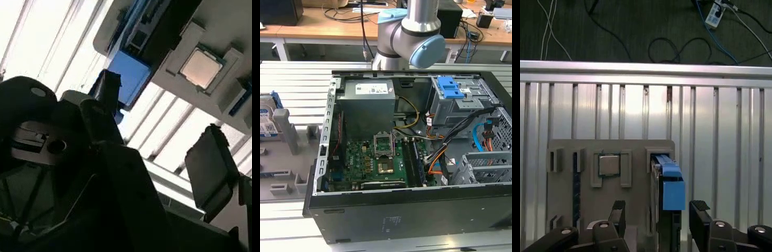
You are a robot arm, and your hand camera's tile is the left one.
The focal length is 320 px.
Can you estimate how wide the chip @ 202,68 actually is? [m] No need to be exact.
About 0.03 m

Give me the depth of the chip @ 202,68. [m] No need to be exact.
About 0.32 m

